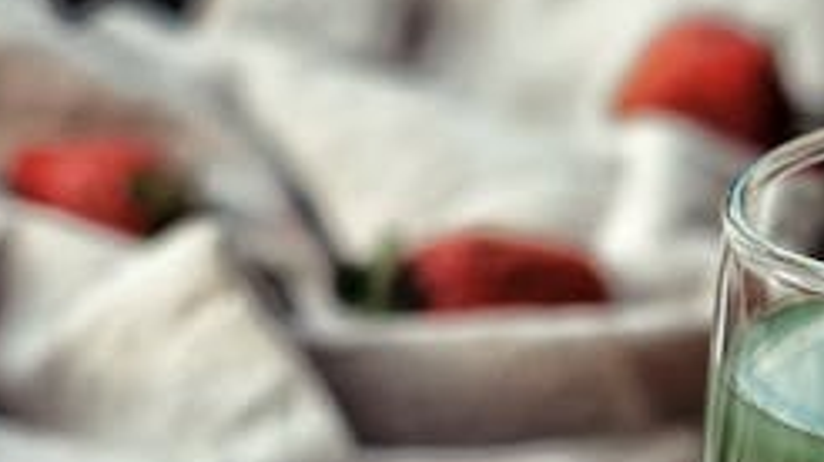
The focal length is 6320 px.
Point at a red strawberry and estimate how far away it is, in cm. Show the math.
Pixel: (473, 276)
Edges: (339, 282), (601, 269)
Apparent size = √((601 − 339)² + (282 − 269)²) = 262 px
Real size ≈ 3.7 cm
Distance from the camera = focal length × real size ÷ apparent size = 6320 × 3.7 ÷ 262 = 89.3 cm
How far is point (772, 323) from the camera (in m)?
0.69
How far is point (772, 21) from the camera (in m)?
0.98
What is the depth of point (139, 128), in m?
0.93
